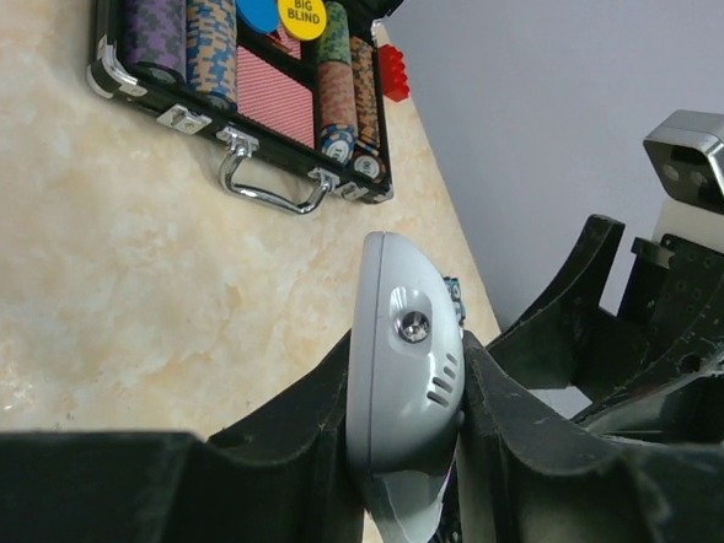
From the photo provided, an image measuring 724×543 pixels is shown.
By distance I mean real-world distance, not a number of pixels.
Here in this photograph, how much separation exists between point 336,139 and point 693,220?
1.085 ft

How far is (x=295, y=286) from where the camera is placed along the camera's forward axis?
0.465 metres

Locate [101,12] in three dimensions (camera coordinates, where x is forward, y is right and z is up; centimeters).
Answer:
(35.0, -16.4, 16.4)

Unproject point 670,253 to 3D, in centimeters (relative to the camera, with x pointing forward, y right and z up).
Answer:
(25.0, 15.4, 0.9)

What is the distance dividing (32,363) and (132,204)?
0.383 feet

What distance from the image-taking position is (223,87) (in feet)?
1.265

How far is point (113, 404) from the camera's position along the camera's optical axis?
1.061 feet

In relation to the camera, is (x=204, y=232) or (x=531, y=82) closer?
(x=204, y=232)

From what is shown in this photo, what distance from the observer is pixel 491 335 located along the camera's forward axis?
75.7cm

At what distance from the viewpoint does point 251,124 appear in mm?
409

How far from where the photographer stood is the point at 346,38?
0.535 m

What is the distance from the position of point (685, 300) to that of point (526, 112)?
1.730 ft

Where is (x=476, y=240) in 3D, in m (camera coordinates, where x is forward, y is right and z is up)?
(0.806, 0.177, 0.048)

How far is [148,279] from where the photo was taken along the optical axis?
36.0 centimetres

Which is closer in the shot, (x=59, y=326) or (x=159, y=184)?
(x=59, y=326)

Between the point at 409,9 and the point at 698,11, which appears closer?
the point at 698,11

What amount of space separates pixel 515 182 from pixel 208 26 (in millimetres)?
485

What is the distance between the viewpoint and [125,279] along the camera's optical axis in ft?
1.141

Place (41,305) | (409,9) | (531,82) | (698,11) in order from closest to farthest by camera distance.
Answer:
(41,305)
(698,11)
(531,82)
(409,9)

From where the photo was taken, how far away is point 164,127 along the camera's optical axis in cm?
39.7

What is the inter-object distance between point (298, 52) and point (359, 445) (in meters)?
0.495

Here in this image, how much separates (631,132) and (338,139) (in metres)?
0.396

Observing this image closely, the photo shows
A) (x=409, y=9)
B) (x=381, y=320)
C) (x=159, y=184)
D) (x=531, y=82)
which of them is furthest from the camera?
(x=409, y=9)
